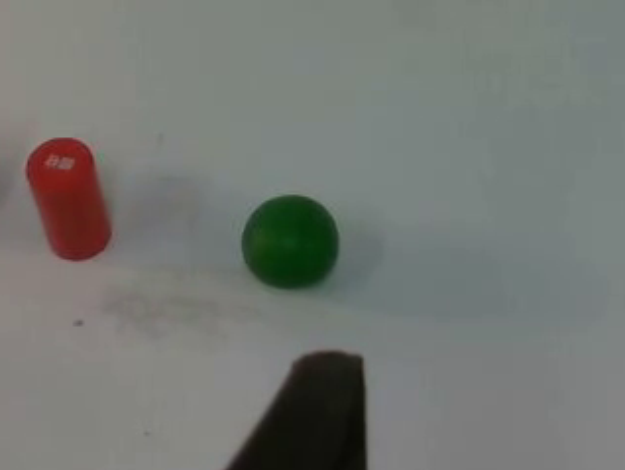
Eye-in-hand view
The estimated width of the cylinder is 1.1 in.
The ball has a width of 1.7 in.
Going straight from the cylinder @ (61,177) to the ball @ (289,242) covers 4.0 in.
